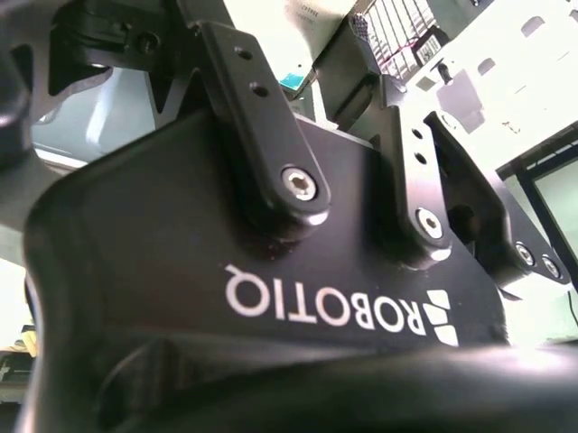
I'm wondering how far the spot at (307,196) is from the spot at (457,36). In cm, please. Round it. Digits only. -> 15
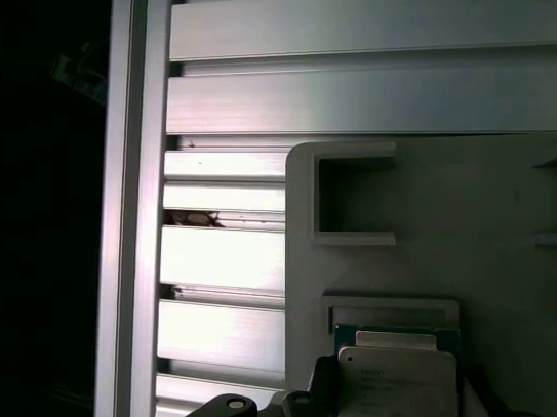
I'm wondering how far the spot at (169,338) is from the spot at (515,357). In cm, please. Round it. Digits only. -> 16
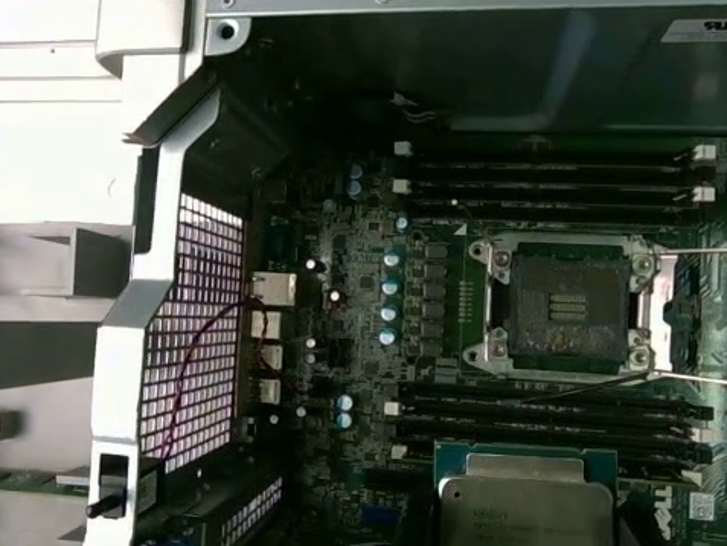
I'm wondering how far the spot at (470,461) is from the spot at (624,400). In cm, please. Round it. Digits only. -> 15
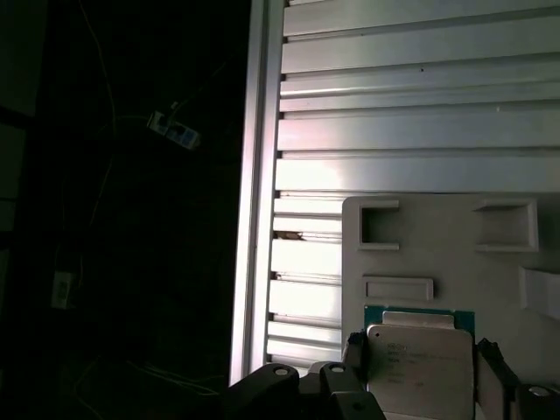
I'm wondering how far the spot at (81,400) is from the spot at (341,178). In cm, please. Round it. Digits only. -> 156
